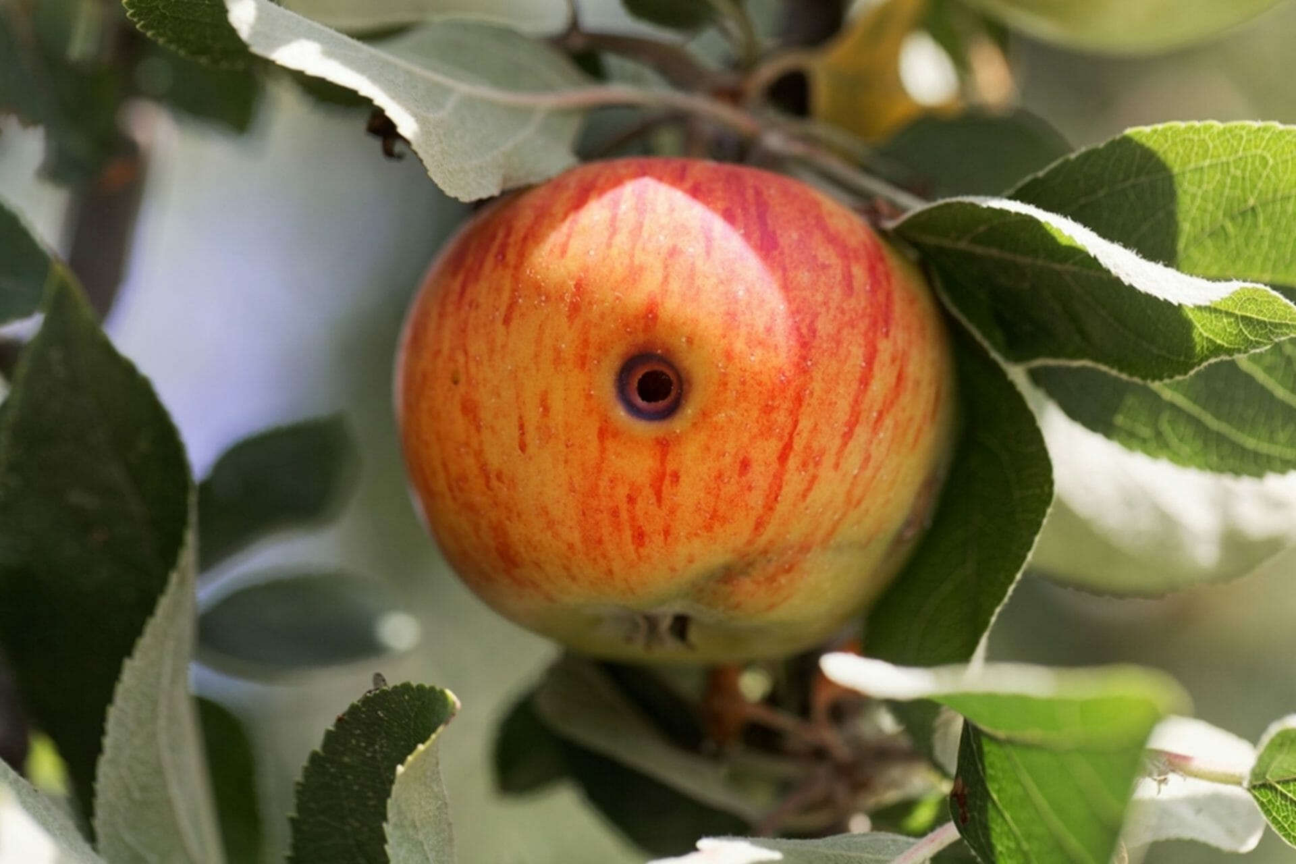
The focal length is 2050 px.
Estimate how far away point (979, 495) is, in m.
0.271
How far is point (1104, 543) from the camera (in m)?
0.314
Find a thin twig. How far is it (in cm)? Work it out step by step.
Pixel: (839, 170)
Edges: (762, 135), (923, 206)
Span in pixels = √((923 − 762)² + (206 − 135)²) = 176 px
True span ≈ 2.5 cm
Distance = focal length × true span / span in pixels = 2050 × 2.5 / 176 = 29.1 cm
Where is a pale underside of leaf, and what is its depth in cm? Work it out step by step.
Pixel: (1194, 794)
Edges: (1183, 840), (1212, 725)
Span in pixels = √((1212 − 1183)² + (840 − 725)²) = 119 px
True span ≈ 1.4 cm
Distance = focal length × true span / span in pixels = 2050 × 1.4 / 119 = 24.1 cm
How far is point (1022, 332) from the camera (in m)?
0.268
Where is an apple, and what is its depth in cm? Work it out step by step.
Pixel: (677, 411)
Edges: (401, 376), (949, 446)
Span in pixels = √((949 − 401)² + (446 − 376)²) = 552 px
True span ≈ 6.7 cm
Distance = focal length × true span / span in pixels = 2050 × 6.7 / 552 = 24.9 cm
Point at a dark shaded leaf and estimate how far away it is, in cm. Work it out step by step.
Pixel: (970, 525)
Edges: (923, 665), (1014, 385)
Span in pixels = √((1014 − 923)² + (665 − 385)²) = 294 px
True span ≈ 3.9 cm
Distance = focal length × true span / span in pixels = 2050 × 3.9 / 294 = 27.2 cm
